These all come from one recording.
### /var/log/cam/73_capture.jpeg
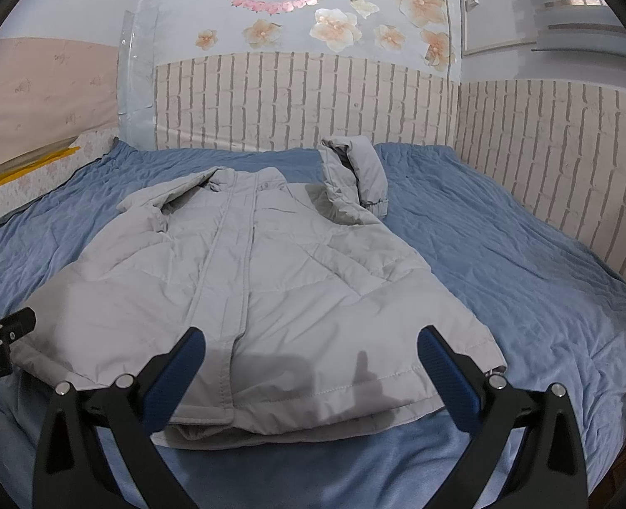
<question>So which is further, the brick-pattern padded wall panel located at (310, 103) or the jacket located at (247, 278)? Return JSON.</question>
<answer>{"estimate": "brick-pattern padded wall panel"}</answer>
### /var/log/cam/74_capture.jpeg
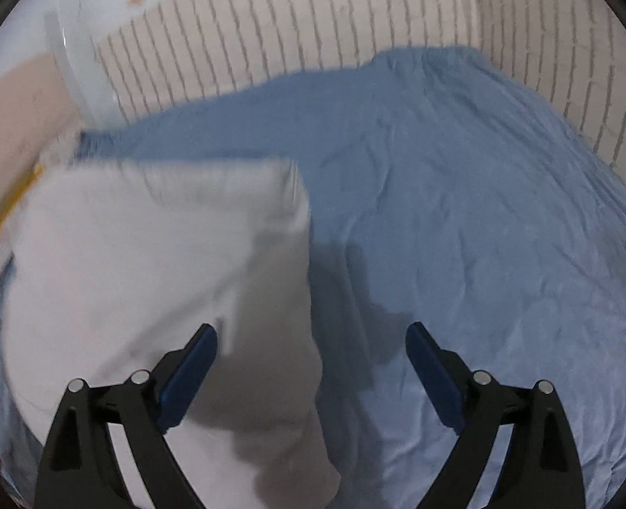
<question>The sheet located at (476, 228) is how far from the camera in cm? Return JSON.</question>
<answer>{"estimate_cm": 29.0}</answer>
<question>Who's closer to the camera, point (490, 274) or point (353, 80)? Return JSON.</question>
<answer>{"estimate": "point (490, 274)"}</answer>
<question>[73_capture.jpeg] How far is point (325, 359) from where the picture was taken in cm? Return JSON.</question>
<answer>{"estimate_cm": 16.8}</answer>
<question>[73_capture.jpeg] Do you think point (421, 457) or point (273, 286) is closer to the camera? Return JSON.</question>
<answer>{"estimate": "point (421, 457)"}</answer>
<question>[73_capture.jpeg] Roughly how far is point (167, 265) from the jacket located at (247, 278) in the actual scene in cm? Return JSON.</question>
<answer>{"estimate_cm": 10.4}</answer>
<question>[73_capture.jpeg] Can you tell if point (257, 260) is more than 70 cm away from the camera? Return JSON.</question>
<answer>{"estimate": false}</answer>
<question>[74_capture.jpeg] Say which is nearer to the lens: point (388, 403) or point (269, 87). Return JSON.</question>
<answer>{"estimate": "point (388, 403)"}</answer>
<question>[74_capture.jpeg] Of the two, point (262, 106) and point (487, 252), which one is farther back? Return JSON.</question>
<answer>{"estimate": "point (262, 106)"}</answer>
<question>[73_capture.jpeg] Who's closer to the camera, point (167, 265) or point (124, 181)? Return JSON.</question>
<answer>{"estimate": "point (167, 265)"}</answer>
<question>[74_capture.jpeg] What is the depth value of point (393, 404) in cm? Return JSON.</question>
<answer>{"estimate_cm": 19.2}</answer>
